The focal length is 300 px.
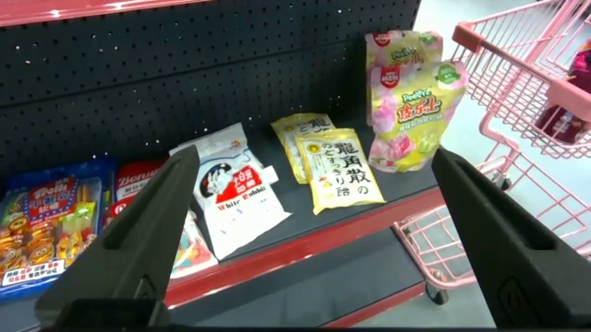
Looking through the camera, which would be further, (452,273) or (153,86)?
(452,273)

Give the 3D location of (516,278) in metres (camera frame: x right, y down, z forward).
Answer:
(0.056, 0.027, 0.076)

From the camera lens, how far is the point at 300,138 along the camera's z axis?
0.615 metres

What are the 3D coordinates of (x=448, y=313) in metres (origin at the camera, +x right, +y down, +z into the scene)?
(0.455, 0.420, 0.890)

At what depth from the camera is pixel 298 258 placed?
52.1 cm

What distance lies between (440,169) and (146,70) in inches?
20.40

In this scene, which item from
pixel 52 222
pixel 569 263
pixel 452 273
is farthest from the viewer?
pixel 452 273

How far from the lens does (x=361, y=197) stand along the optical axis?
1.755 feet

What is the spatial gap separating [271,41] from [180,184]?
50.4 cm

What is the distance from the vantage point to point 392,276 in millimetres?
844

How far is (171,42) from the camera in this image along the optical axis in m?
0.490

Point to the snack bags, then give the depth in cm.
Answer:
[342,171], 56.3 cm

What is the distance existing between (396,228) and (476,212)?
88.0 cm

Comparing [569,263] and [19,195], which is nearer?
[569,263]

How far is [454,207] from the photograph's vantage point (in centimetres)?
11.0

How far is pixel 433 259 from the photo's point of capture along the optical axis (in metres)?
0.916

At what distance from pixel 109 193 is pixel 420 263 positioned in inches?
30.79

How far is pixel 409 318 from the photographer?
2.874 feet
